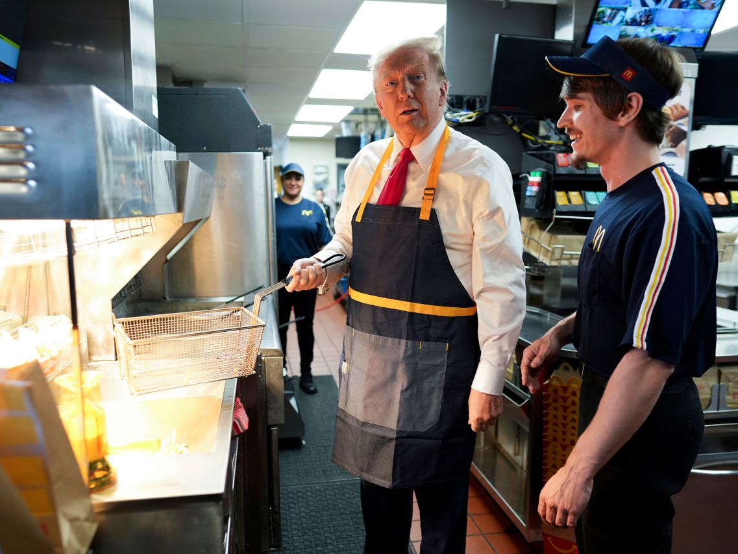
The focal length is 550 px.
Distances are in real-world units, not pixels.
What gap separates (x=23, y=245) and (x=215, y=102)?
6.34 ft

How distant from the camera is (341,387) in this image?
1.78 meters

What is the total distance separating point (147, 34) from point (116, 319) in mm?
883

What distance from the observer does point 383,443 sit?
1.62 metres

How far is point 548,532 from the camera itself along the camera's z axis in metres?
2.24

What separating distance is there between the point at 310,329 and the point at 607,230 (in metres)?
3.40

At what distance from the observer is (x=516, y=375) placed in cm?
249

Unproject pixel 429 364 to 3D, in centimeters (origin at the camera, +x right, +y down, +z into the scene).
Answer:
(17, 25, 157)

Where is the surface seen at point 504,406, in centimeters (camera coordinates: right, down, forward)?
(64, 61, 257)

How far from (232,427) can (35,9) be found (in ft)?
4.05

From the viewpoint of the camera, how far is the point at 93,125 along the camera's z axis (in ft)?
2.26

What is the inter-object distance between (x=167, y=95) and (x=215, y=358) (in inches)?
82.8

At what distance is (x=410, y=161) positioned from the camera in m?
1.68

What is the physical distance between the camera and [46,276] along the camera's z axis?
1.62m

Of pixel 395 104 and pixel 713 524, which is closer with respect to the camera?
pixel 395 104

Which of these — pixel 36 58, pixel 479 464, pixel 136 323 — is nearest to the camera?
pixel 36 58

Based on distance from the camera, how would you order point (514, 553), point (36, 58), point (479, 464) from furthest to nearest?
1. point (479, 464)
2. point (514, 553)
3. point (36, 58)

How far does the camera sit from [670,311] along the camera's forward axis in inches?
45.7

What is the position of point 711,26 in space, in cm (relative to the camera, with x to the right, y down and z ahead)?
(186, -136, 295)

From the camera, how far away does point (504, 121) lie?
319 cm

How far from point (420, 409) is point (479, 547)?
4.13 ft

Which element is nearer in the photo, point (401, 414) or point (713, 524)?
point (401, 414)

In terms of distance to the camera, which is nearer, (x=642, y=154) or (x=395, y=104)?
(x=642, y=154)
